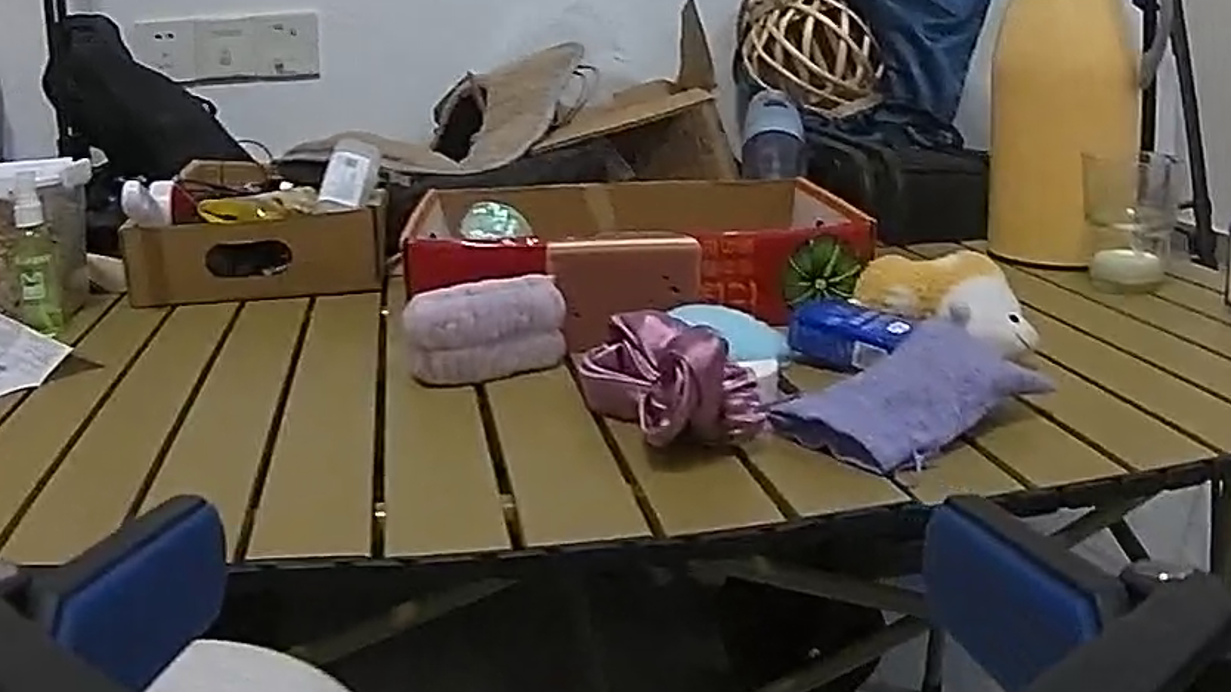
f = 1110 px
Which one's further back, the purple cloth at 903,402 or the plush toy at 959,294? Tell me briefly. -> Probably the plush toy.
How far off is the pink satin scrunchie at 676,379 from whoever took this picture? Tell me briefly. -> Roughly 52.1 cm.
What does the pink satin scrunchie at 676,379 measure across? Tell me briefly. -> Close to 6.0 cm.
Quick one: depth of the rolled pink towel at 483,326? Tell me briefly. -> 63.8 cm or so.
Say how far the rolled pink towel at 483,326 is from the purple cloth at 903,402. Tell me briefly. -> About 24.5 cm apart.
